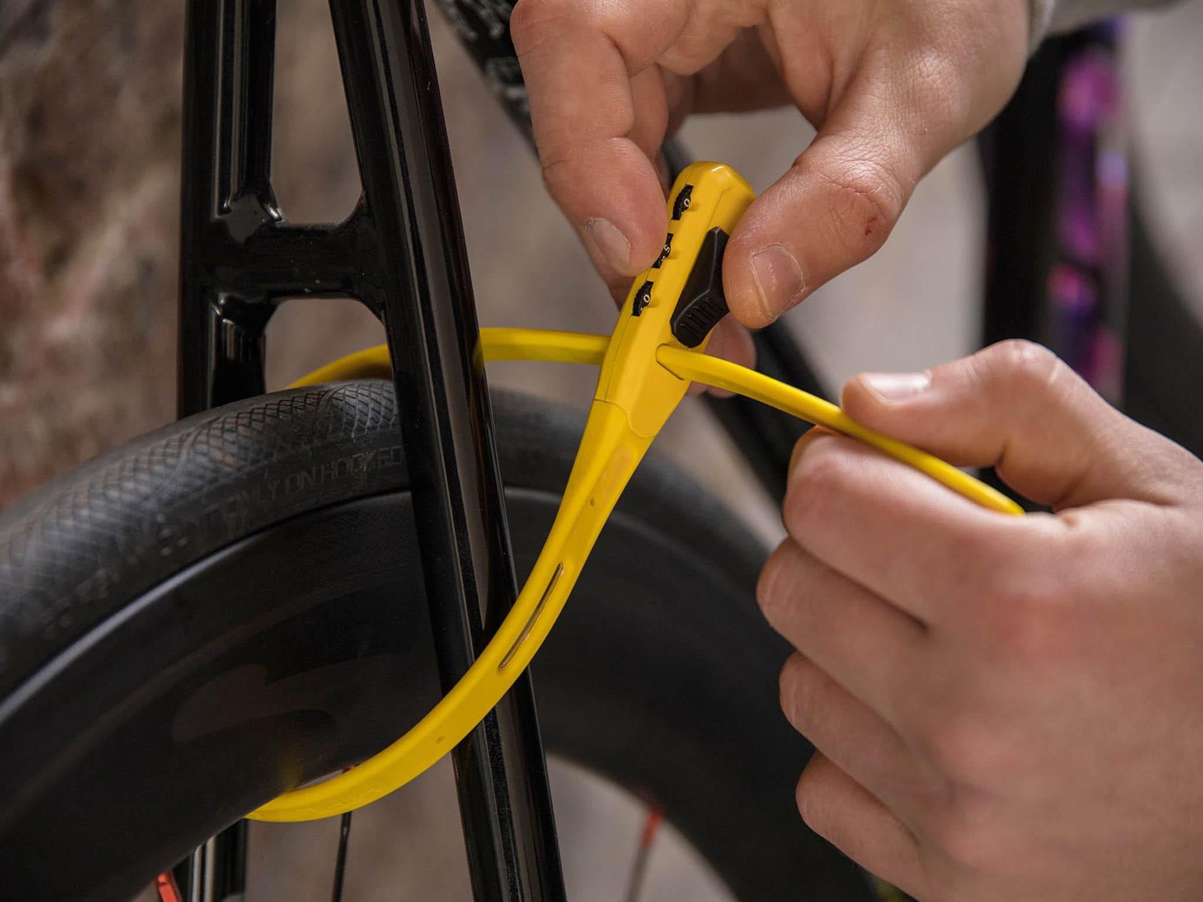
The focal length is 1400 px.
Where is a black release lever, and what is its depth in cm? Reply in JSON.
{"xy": [702, 293], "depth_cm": 30.1}
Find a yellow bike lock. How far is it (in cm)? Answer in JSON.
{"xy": [603, 457], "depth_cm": 28.3}
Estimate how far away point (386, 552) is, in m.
0.29
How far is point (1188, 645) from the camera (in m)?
0.27
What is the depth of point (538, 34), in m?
0.32
